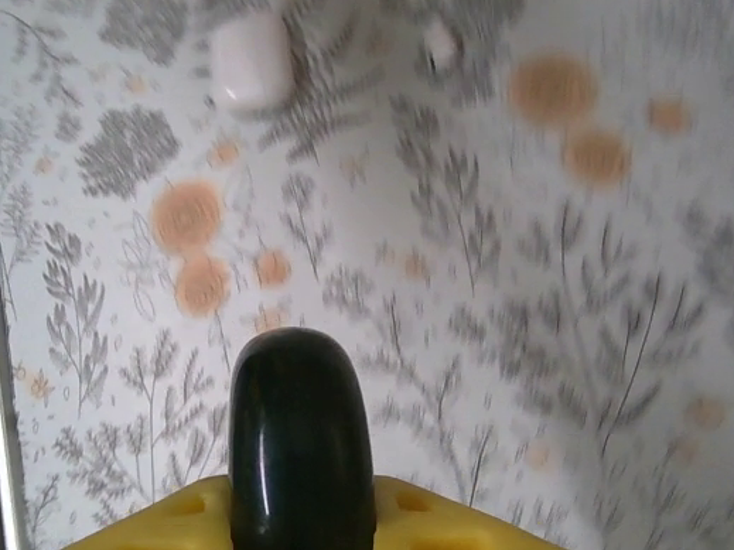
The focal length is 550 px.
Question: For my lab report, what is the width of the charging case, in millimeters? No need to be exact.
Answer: 44

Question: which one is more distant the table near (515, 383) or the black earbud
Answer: table

